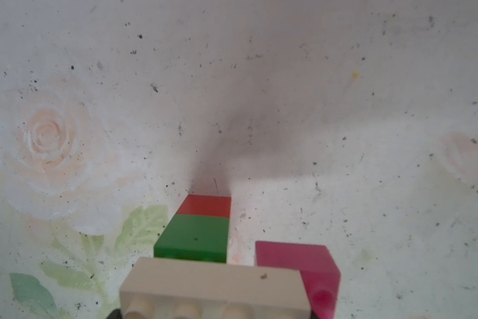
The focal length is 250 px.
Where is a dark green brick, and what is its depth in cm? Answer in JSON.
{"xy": [193, 238], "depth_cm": 11.8}
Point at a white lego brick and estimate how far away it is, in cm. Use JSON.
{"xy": [205, 306], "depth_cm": 8.1}
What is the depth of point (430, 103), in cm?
15.6
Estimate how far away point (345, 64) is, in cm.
15.6
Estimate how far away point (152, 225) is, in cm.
19.1
